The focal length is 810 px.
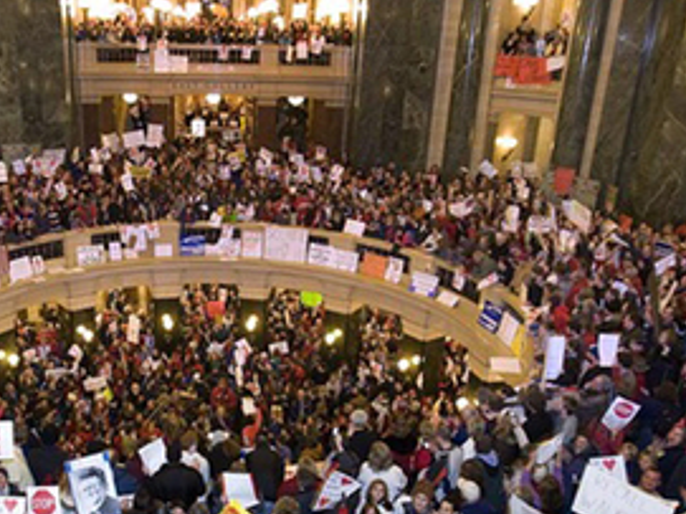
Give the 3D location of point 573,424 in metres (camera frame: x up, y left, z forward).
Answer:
(-2.09, -2.78, 10.39)

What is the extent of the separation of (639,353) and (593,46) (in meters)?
13.8

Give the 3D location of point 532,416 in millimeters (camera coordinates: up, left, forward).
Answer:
(-2042, -2341, 10576)

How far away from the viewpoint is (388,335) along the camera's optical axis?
1948 centimetres

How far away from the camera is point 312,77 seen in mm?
27621

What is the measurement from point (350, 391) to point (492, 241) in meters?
5.33

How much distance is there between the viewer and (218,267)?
21.9m

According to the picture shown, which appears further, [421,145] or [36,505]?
[421,145]

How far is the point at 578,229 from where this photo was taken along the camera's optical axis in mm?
18267

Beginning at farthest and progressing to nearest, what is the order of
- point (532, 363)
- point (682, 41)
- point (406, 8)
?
point (406, 8)
point (682, 41)
point (532, 363)

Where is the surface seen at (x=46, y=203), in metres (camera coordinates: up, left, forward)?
(1.36, 7.53, 20.12)

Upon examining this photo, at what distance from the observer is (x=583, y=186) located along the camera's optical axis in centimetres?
2336

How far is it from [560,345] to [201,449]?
5.79 meters

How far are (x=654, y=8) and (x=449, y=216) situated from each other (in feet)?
23.4

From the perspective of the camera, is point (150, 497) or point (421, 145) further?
point (421, 145)

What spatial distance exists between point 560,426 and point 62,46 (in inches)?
801

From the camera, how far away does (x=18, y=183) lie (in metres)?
20.9

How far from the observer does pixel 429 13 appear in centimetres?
2657

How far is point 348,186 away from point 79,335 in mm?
8448

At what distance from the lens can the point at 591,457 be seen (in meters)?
9.11

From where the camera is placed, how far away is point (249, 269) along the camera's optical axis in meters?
22.2

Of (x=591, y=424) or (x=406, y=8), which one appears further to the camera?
(x=406, y=8)

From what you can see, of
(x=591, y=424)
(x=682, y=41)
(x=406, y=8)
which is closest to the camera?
(x=591, y=424)
